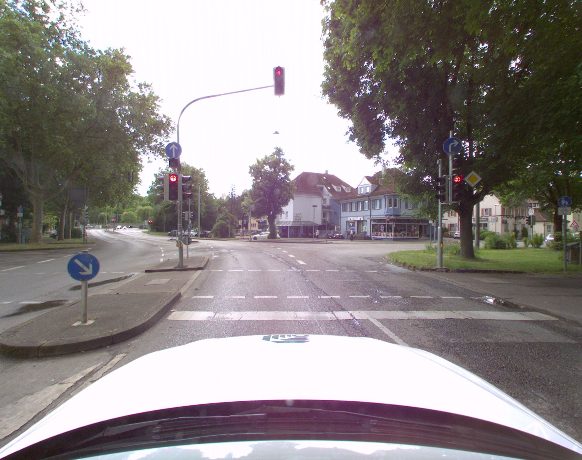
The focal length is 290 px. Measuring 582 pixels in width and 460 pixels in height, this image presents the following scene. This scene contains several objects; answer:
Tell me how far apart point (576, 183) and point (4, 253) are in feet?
136

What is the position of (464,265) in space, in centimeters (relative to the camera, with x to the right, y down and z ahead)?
(651, 133, 1103)

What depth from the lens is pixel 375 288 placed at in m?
7.41

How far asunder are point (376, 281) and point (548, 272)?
7.49 meters

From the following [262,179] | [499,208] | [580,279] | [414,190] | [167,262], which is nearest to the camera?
[580,279]

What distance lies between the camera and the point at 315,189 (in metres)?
60.0

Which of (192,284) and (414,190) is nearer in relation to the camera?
(192,284)

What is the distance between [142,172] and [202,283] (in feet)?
113

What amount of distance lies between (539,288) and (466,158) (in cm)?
1012

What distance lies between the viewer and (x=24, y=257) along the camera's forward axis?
16406 mm

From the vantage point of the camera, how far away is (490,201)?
52395 millimetres

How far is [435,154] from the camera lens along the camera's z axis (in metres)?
13.2

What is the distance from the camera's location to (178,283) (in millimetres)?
7513

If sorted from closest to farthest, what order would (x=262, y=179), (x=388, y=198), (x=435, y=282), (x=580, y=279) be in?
(x=435, y=282) → (x=580, y=279) → (x=262, y=179) → (x=388, y=198)

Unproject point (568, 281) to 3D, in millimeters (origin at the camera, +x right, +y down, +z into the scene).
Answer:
(8540, 1557, 9130)

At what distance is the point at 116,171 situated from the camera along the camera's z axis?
1206 inches

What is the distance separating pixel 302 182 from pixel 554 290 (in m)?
54.1

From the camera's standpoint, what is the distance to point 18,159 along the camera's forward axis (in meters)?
23.3

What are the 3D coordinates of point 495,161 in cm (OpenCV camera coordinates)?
(846, -282, 1211)

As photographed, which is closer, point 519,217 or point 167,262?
point 167,262

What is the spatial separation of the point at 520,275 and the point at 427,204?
19.2 ft

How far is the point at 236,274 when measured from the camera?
9389 millimetres

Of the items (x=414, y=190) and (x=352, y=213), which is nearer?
(x=414, y=190)
